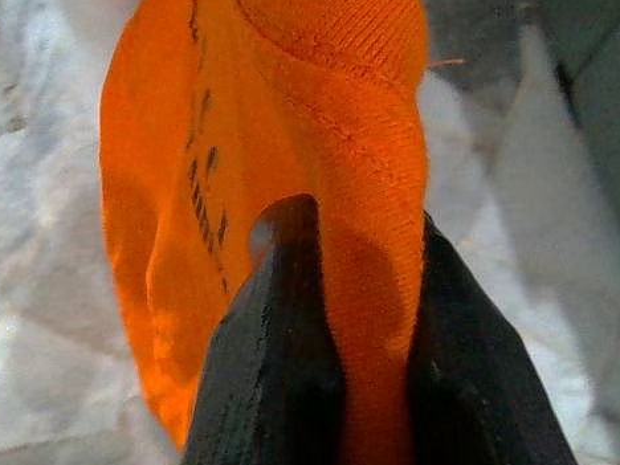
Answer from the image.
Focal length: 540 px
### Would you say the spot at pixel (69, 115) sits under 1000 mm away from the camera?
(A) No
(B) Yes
B

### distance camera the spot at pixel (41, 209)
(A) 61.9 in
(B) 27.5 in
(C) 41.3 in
B

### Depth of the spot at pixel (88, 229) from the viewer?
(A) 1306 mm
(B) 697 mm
B

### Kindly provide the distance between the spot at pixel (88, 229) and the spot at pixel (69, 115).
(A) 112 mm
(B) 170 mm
B

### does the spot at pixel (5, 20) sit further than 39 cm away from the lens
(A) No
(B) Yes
B

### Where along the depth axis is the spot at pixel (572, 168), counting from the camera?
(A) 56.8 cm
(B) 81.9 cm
B

